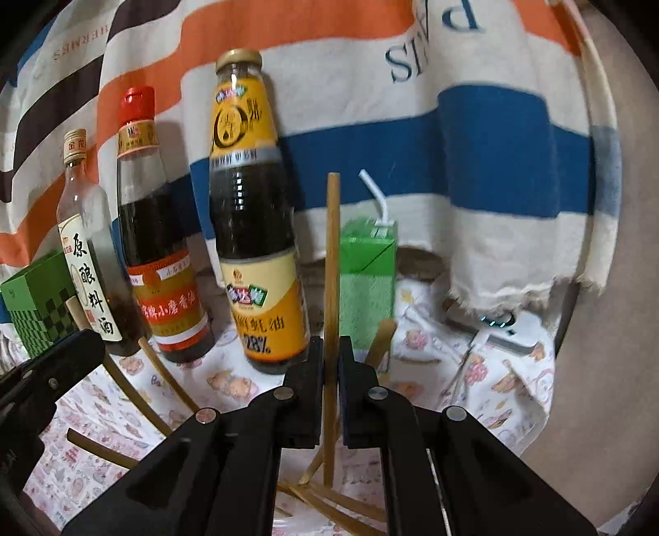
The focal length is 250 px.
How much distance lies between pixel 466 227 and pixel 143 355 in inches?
12.02

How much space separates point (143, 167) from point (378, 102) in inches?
7.68

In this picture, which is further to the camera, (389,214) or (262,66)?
(389,214)

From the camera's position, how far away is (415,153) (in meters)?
0.17

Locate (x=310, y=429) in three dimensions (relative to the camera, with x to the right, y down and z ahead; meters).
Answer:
(-0.006, 0.047, 0.068)

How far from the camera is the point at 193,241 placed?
22.5 centimetres

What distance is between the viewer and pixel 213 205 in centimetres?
14.9

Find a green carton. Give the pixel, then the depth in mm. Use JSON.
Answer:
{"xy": [368, 280], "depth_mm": 158}

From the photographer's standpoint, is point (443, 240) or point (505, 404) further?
point (505, 404)

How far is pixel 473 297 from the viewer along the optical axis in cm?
11.9

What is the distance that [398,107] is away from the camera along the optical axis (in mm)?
160

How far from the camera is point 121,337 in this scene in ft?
0.65

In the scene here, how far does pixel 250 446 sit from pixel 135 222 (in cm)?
19.3

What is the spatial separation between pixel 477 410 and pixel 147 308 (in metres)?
0.32

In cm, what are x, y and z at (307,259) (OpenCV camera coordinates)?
(-2.0, -1.6, 22.4)

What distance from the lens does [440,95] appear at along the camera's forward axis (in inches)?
3.96

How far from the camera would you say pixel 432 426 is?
6.8 centimetres

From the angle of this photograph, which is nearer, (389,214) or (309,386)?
(309,386)
